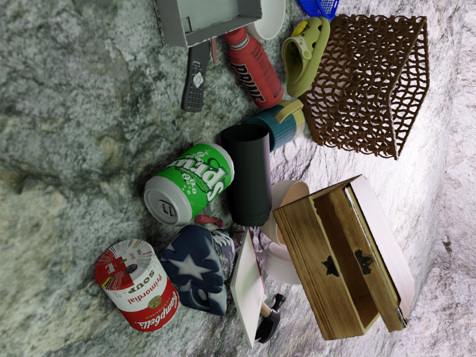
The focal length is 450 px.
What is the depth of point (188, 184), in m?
0.674
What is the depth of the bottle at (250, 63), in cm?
81.0
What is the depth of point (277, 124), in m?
0.847
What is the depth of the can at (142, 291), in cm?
67.2
